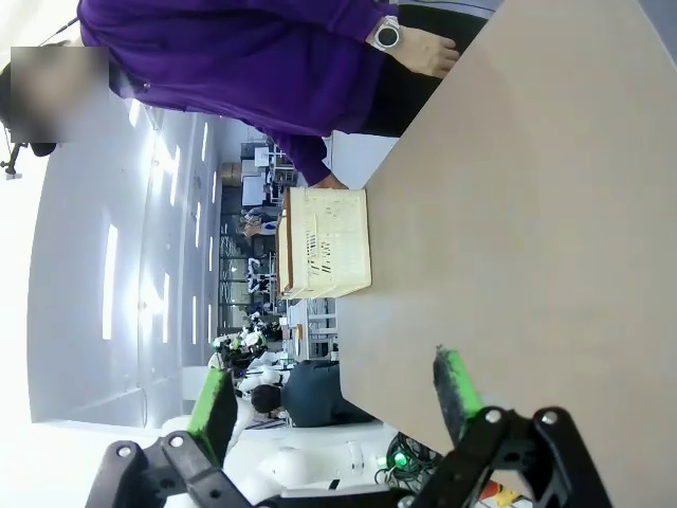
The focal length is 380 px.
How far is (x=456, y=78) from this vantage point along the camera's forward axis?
1.708 ft

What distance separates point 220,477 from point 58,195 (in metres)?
2.852

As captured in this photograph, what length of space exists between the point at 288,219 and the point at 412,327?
0.409 m

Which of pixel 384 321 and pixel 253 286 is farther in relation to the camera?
pixel 253 286

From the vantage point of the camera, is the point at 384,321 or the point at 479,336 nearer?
the point at 479,336

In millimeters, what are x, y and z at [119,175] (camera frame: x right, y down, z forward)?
(-2113, -830, 3178)

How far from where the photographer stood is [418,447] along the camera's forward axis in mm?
928

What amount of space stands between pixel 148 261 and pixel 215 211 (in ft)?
4.315

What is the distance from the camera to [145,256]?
4.173m

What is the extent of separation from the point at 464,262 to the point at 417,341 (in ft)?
0.705

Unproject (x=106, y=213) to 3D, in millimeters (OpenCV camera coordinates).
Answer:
(-2106, -436, 2988)

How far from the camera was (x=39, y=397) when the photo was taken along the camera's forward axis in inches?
72.18

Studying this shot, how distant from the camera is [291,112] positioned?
73.8 cm

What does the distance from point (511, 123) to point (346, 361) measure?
944 millimetres

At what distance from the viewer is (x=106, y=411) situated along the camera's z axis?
291.4 centimetres

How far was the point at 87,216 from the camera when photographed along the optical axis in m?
2.602

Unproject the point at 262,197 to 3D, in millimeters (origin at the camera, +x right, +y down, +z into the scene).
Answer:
(-1088, -924, 5373)

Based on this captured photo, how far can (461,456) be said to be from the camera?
0.086 metres

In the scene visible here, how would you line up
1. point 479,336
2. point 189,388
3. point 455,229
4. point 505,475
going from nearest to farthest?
point 505,475 < point 479,336 < point 455,229 < point 189,388

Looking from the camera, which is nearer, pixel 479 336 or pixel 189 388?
pixel 479 336

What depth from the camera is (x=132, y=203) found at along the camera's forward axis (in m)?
3.635

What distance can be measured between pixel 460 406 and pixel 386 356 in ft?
2.456

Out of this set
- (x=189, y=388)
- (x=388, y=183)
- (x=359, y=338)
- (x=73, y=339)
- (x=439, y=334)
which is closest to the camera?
(x=439, y=334)
